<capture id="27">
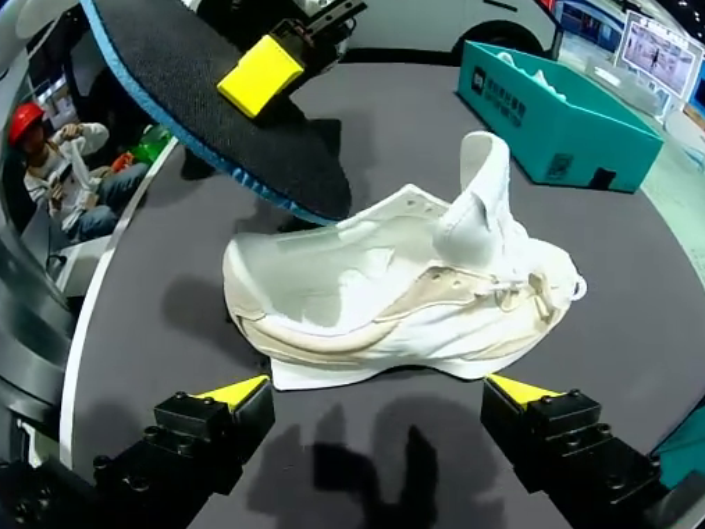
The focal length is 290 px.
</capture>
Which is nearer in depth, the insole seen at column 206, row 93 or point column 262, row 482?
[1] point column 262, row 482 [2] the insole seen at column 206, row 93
2

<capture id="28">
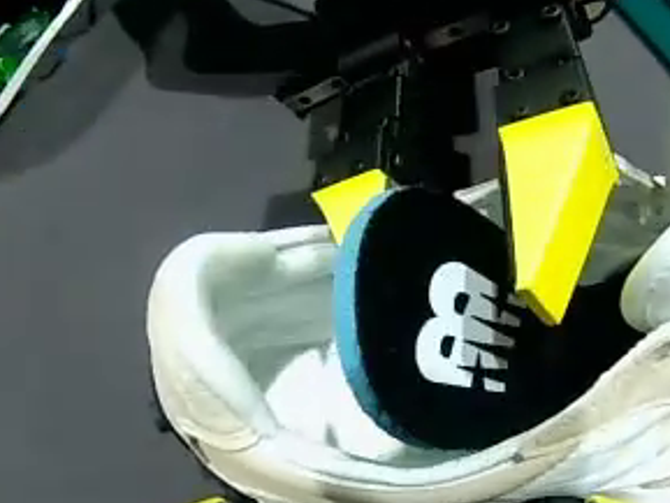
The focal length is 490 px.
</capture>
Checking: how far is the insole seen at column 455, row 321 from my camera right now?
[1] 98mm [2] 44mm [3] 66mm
1

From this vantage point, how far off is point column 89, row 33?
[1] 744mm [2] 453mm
2

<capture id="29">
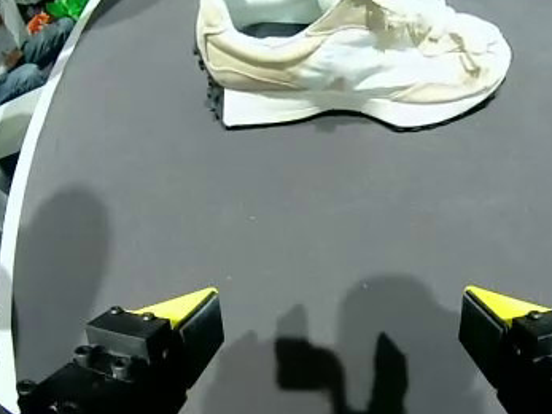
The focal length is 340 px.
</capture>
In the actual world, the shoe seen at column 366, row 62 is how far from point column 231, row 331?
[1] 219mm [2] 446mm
1

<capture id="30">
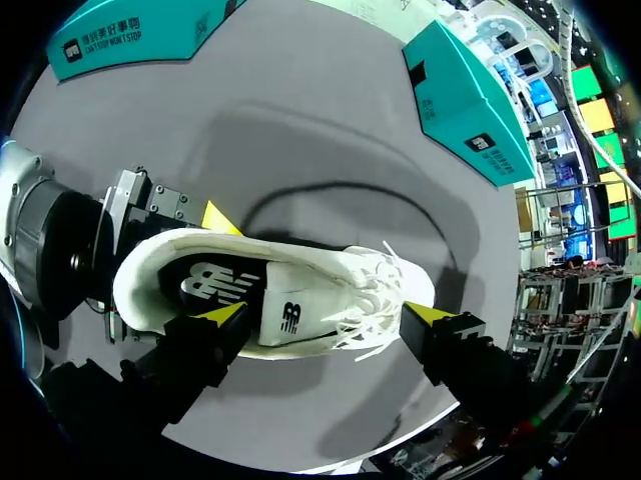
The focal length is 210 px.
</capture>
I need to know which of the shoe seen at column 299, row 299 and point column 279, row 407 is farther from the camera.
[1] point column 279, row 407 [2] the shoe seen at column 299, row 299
1

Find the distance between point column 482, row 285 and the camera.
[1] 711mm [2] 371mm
2

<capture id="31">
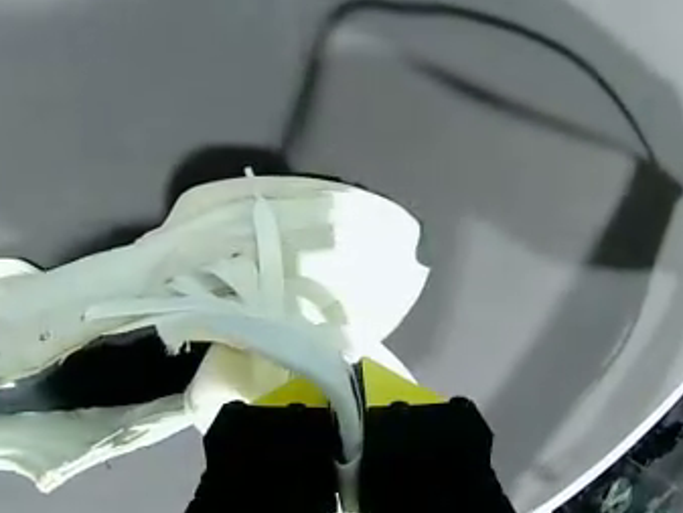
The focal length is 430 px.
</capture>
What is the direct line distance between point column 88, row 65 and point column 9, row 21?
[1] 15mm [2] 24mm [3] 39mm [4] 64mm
4

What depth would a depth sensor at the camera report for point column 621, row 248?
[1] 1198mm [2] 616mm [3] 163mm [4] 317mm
4

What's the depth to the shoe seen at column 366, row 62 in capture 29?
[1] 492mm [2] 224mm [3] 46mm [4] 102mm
2

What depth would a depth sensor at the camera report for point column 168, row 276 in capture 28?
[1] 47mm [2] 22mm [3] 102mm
3

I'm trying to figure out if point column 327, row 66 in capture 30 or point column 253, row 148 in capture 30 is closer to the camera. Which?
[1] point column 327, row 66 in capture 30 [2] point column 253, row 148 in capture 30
2

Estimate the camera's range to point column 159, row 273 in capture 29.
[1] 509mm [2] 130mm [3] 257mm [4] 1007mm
3

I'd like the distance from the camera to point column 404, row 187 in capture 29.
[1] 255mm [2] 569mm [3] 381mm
1

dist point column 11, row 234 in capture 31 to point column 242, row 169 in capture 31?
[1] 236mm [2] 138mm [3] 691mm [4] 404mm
2

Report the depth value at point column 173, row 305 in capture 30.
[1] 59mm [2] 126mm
2

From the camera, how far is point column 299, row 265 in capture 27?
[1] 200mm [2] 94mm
1

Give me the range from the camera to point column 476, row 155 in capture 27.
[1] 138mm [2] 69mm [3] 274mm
1

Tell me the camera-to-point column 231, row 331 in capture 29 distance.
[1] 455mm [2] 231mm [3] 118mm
2

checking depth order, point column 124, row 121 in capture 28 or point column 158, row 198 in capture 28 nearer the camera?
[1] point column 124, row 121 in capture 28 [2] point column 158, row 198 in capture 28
2

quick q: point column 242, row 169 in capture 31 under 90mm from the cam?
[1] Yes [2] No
2

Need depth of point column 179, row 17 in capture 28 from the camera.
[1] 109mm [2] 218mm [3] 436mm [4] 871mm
3

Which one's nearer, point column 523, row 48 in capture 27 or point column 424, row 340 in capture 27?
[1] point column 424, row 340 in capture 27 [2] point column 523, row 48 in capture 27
1

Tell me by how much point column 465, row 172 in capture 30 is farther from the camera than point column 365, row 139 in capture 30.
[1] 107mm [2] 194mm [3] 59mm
1

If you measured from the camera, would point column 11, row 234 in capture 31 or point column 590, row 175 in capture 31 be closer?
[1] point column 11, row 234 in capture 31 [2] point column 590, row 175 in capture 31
1

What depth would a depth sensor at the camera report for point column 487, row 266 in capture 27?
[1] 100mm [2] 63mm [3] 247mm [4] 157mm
4

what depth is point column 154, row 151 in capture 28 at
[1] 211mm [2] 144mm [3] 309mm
3

